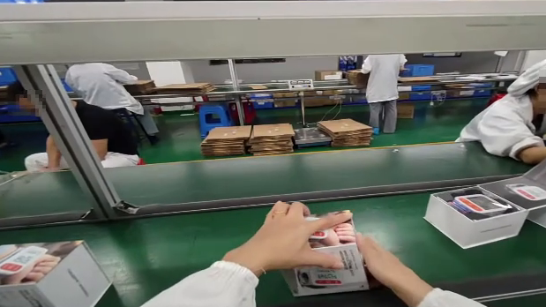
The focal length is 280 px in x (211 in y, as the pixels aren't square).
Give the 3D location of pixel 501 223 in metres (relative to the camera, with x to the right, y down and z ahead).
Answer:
(0.428, 0.177, 0.473)

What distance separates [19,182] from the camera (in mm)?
1121

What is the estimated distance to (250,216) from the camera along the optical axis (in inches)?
24.92

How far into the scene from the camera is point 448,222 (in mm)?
520

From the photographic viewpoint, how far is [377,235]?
597 millimetres

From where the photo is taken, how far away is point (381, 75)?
3128 millimetres

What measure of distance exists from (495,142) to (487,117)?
19.6 centimetres

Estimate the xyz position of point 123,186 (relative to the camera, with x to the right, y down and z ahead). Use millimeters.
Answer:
(-767, 227, 1579)

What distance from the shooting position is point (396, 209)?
2.213ft

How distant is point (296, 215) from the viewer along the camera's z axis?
0.41 meters

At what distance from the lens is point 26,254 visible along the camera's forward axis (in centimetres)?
45.9

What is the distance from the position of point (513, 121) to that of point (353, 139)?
6.967 feet

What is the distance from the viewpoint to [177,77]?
5.55 metres

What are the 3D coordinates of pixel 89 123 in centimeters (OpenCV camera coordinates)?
(-105.7, -23.3, 177.6)
